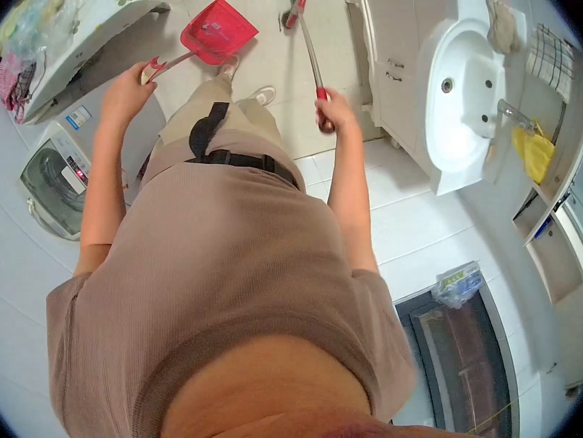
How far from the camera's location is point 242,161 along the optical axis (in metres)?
0.28

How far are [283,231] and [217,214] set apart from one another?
6.1 centimetres

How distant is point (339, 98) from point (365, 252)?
32.0 centimetres

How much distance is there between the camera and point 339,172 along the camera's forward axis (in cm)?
41.4

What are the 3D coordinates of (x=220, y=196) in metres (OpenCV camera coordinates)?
(-0.064, -0.021, 0.194)

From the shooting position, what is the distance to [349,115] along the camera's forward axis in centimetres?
40.1

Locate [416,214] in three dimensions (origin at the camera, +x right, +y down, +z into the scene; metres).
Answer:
(0.639, -0.023, 1.020)

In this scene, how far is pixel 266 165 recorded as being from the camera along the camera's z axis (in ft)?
0.95

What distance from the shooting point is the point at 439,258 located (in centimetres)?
99.4

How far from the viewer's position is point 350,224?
38.2cm

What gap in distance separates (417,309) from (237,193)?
0.96 m

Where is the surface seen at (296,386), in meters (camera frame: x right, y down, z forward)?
(0.004, 0.113, 0.121)

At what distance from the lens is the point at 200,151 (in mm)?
279

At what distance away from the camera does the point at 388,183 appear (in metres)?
1.19

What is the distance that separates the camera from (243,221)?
0.615 feet
